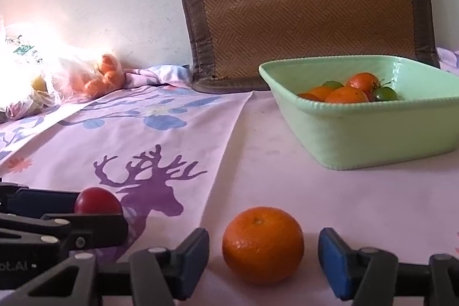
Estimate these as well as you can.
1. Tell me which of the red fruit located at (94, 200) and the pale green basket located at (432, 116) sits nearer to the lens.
The red fruit, by the look of it.
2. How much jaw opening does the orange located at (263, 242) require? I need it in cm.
Looks like 3.6 centimeters.
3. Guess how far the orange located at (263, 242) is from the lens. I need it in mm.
Roughly 139 millimeters from the viewpoint.
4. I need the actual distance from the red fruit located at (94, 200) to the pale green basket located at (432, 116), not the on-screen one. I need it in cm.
It comes to 22.1 centimeters.
